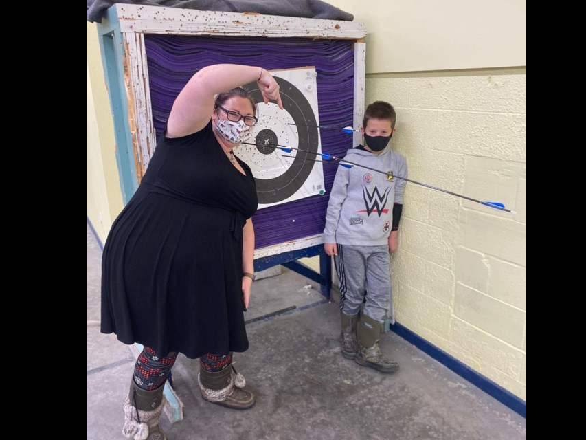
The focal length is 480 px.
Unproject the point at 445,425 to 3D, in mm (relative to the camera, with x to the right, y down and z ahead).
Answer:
(570, 767, 1792)

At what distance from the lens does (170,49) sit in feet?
5.47

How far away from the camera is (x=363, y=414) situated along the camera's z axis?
1.86m

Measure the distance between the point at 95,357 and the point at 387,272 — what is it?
4.72ft

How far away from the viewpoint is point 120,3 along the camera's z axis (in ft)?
5.20

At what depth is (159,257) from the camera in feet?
4.77

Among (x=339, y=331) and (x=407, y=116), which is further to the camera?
(x=339, y=331)

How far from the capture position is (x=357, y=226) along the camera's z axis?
207 cm

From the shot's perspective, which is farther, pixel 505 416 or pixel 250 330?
pixel 250 330

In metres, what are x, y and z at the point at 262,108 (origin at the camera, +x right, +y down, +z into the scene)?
(-0.12, -0.44, 1.90)

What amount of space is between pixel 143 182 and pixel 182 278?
316 millimetres

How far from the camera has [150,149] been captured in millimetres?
1667

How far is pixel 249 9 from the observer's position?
1.81m

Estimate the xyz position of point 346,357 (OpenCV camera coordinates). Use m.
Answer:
(0.25, 0.64, 2.23)

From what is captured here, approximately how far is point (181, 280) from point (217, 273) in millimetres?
110

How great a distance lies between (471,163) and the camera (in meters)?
1.83

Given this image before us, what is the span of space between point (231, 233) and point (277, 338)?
103 centimetres

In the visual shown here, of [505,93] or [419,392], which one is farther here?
[419,392]

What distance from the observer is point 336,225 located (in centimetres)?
210

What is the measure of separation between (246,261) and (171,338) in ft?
1.23

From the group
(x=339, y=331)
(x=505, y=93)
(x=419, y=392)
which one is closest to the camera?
(x=505, y=93)

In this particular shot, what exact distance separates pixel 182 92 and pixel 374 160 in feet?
3.09

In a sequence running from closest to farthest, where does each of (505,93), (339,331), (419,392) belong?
(505,93) → (419,392) → (339,331)
